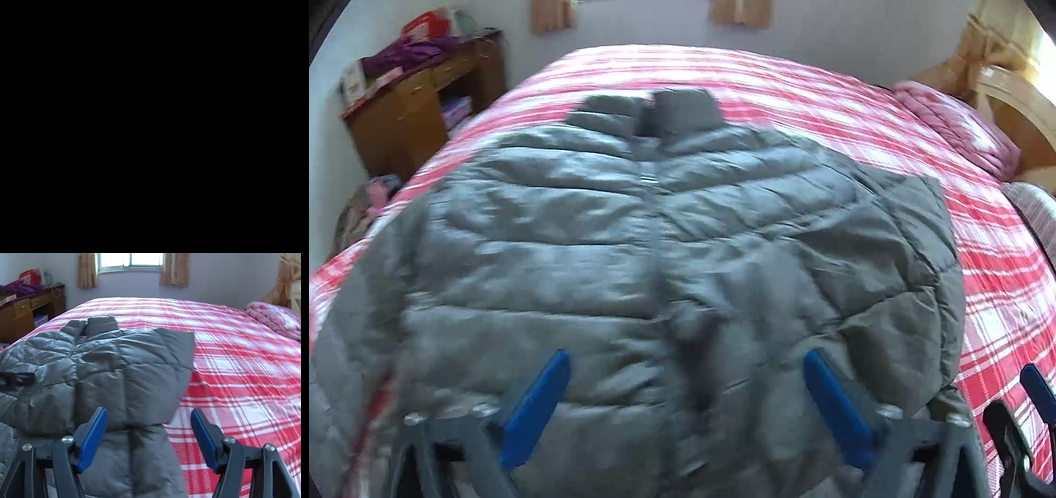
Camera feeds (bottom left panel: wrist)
Need depth of the wooden desk seen at (27, 314) from the camera. Use millimeters. Tell me briefly.
Answer: Approximately 1145 mm.
What's the distance from my viewpoint to point (39, 320), in millimeters? Tell me briefly.
Answer: 1400 mm.
Looking at this photo, what's the depth of point (216, 377), in millimeters? Tell me briefly.
Answer: Close to 312 mm.
